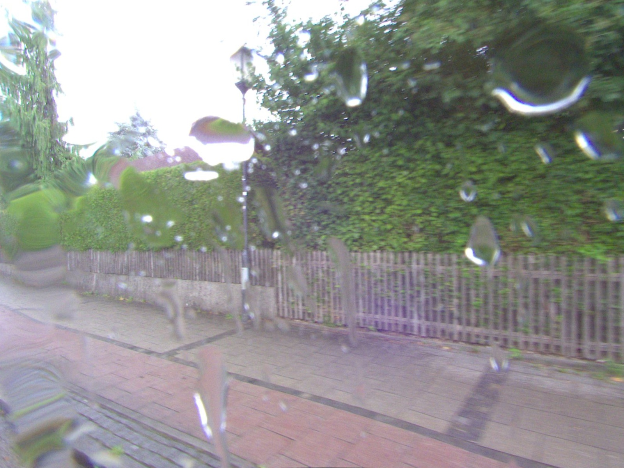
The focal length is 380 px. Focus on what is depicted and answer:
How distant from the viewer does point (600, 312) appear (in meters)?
3.55

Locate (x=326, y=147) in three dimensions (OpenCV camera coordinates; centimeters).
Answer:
(21, -115, 530)

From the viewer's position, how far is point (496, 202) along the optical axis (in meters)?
4.06

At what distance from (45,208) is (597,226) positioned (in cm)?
1332

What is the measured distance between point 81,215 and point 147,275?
334cm

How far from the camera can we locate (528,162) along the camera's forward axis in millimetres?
3912

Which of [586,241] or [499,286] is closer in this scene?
[586,241]

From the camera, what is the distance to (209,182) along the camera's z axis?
664cm

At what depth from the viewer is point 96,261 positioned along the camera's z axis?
973cm

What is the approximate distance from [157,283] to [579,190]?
729 centimetres

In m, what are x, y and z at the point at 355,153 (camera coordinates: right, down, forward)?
(0.58, -1.04, 5.17)

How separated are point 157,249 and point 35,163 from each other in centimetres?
1271

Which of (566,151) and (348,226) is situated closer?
(566,151)

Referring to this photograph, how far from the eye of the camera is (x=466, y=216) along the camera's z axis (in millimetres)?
4398

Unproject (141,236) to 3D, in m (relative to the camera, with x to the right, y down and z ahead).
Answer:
(-3.61, 0.06, 8.25)

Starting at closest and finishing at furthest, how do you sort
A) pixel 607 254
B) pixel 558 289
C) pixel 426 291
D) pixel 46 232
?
1. pixel 607 254
2. pixel 558 289
3. pixel 426 291
4. pixel 46 232

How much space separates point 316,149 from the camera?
18.1 ft

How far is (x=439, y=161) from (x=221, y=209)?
366 cm

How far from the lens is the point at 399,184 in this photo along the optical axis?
4.80m

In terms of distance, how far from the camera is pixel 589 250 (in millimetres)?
3639

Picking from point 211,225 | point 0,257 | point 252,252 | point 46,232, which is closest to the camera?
point 252,252

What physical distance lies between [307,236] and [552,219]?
3.10m
